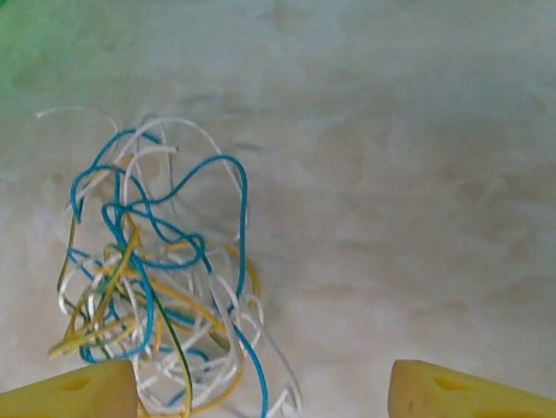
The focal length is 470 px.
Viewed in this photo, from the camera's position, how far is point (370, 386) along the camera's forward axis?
16.3 cm

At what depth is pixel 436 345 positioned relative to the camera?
0.155 m

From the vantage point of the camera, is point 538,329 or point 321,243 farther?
point 321,243

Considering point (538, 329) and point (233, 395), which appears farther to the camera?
point (233, 395)

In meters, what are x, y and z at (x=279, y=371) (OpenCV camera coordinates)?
(0.000, 0.061, 0.178)

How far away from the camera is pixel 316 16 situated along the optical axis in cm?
19.3

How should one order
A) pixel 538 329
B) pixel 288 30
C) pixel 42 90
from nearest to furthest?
1. pixel 538 329
2. pixel 288 30
3. pixel 42 90

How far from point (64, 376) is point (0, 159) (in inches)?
9.52

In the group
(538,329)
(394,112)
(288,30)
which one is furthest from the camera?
(288,30)

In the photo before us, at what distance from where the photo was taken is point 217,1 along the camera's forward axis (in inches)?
8.57

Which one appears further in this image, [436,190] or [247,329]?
[247,329]

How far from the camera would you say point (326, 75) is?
187 millimetres

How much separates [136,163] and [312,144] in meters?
0.091

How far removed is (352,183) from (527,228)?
0.059m

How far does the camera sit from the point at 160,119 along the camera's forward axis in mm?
223

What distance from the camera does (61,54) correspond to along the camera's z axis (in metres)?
0.264

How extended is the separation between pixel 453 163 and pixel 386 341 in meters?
0.064

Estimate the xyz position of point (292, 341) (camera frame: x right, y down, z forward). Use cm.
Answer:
(0.5, 5.0, 17.8)

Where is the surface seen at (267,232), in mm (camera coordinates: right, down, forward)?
(-4, 9, 189)

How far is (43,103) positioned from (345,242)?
0.197 metres

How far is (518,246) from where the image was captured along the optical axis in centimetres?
14.9

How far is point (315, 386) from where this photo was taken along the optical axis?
0.562 feet

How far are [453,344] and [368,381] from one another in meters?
0.032
